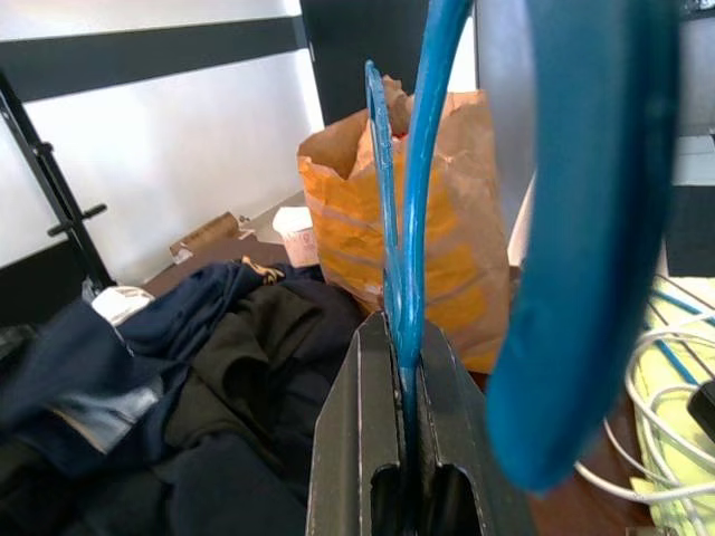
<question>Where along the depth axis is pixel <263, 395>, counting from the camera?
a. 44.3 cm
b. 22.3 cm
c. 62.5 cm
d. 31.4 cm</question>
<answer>d</answer>
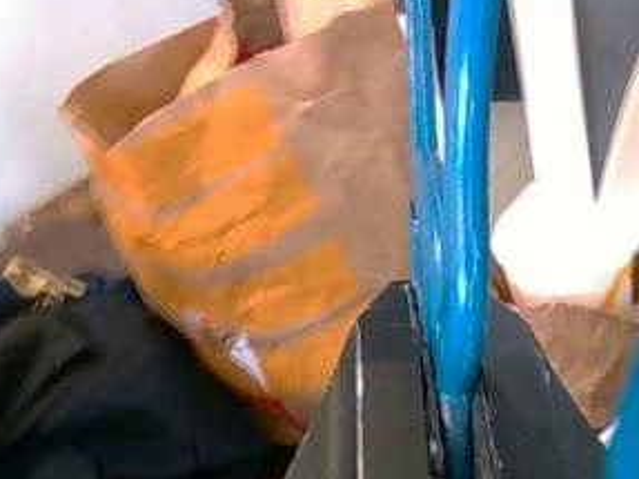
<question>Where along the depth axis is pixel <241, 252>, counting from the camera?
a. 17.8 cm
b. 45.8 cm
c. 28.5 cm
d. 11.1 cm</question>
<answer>b</answer>
